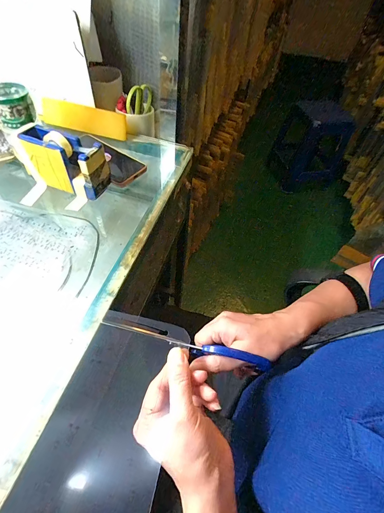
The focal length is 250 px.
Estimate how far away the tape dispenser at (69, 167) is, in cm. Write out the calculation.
Opposite edges: (21, 144), (110, 171)
Physical span ~ 15.3 cm
Span in pixels = sqrt((110 - 21)**2 + (171 - 144)**2) = 93 px
Depth = focal length * physical span / span in pixels = 250 * 15.3 / 93 = 41.1 cm
